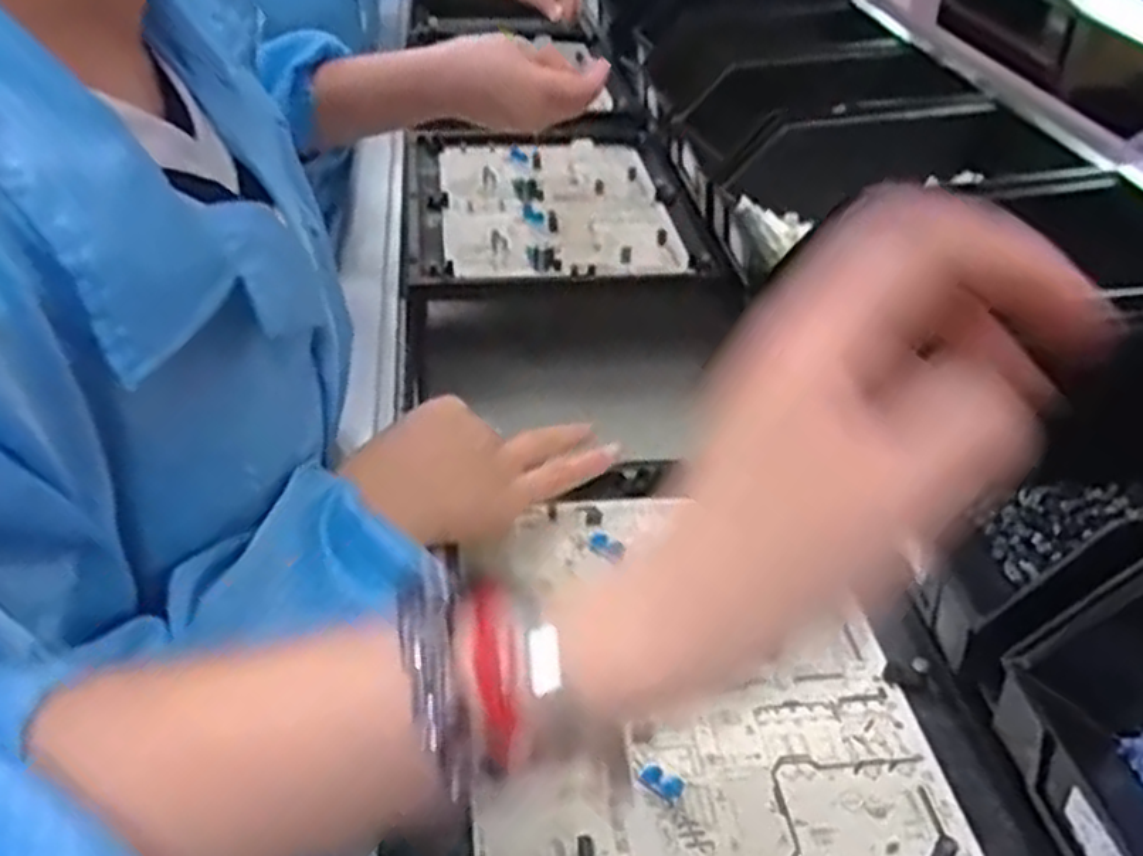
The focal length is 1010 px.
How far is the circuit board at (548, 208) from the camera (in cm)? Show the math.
Edge pixels: (442, 247), (681, 237)
Physical size ≈ 22.2 cm
Apparent size = √((681 - 442)² + (247 - 237)²) = 239 px
Depth = focal length · physical size / apparent size = 1010 · 22.2 / 239 = 93.8 cm
